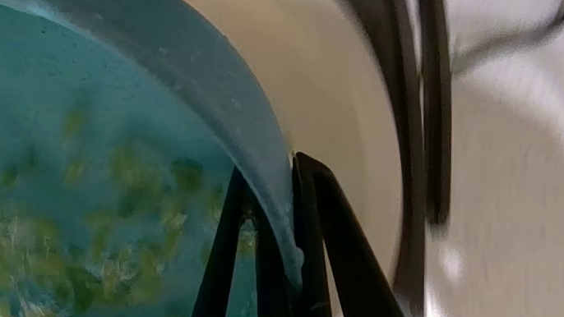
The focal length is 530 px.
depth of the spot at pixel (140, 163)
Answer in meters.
Close to 0.147 m.
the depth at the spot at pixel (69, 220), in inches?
Around 5.8 in.
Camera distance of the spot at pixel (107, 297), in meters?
Depth: 0.149 m.
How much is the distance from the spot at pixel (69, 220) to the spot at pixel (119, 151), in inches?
I get 1.0 in.
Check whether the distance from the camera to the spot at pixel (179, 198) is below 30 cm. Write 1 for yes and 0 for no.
1
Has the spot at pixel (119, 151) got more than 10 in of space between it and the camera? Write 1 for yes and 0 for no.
0
